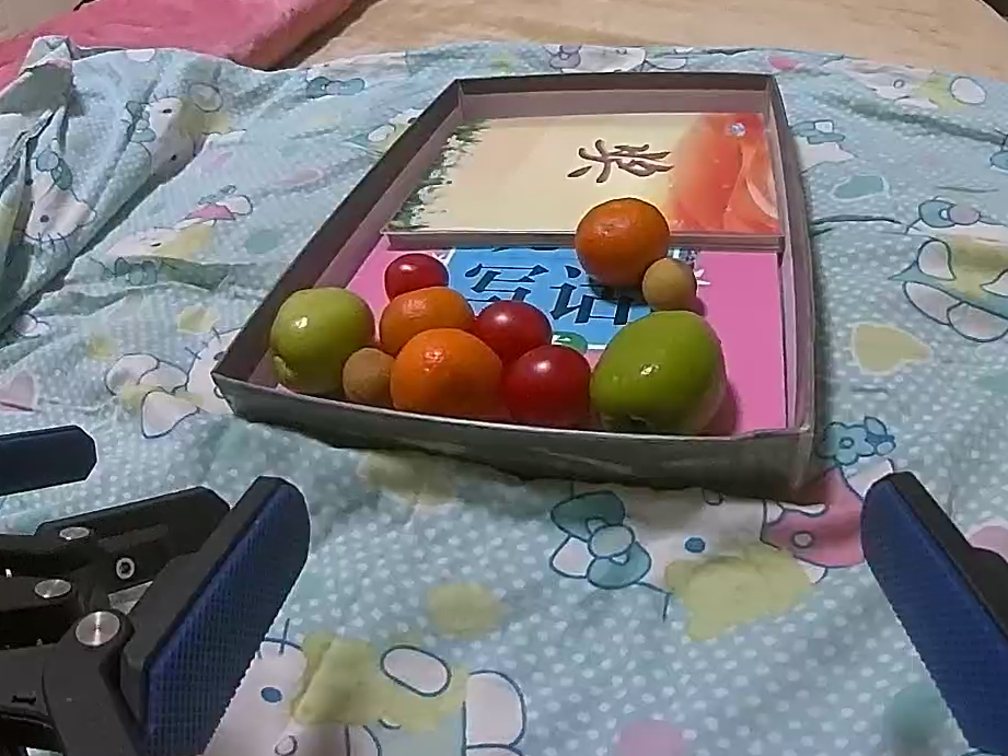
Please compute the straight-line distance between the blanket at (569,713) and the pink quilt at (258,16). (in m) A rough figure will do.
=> 0.70 meters
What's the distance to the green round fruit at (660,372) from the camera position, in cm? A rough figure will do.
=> 21 centimeters
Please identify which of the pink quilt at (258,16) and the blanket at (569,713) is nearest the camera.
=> the blanket
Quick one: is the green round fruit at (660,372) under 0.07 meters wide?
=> yes
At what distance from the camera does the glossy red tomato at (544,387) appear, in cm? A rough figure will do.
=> 23 centimeters
